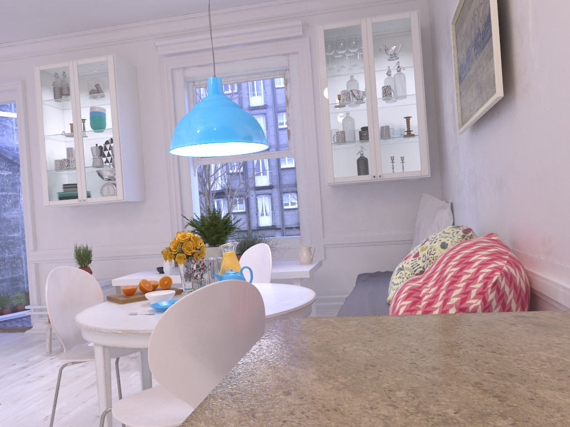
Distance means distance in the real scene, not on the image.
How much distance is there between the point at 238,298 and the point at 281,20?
11.7 ft

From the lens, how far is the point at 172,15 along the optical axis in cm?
457

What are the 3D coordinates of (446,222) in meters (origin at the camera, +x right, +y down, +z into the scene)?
(1.21, 0.07, 3.69)

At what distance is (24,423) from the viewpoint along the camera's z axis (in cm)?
265

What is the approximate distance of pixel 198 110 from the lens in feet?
8.61

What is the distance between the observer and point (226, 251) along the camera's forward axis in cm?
257

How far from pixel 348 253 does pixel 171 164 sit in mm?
1863

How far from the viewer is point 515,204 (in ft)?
6.21

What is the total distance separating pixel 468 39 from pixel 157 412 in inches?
79.2

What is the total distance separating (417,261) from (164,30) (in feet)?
11.5

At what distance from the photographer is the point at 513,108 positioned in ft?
6.01

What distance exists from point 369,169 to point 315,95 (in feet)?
3.08

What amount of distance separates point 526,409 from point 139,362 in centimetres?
260

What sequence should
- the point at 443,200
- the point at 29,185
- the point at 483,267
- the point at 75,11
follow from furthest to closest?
the point at 29,185, the point at 75,11, the point at 443,200, the point at 483,267

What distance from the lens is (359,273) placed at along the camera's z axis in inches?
172

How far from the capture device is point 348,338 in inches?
28.6

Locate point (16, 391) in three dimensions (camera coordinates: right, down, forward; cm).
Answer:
(-173, 115, 319)

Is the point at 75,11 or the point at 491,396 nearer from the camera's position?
the point at 491,396

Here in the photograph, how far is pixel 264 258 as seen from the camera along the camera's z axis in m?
3.21

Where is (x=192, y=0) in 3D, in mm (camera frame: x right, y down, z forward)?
(-800, -1854, 4286)

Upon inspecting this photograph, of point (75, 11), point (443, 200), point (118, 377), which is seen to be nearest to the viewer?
point (118, 377)

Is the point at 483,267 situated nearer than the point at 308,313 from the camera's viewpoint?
Yes

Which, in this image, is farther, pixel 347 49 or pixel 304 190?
pixel 304 190
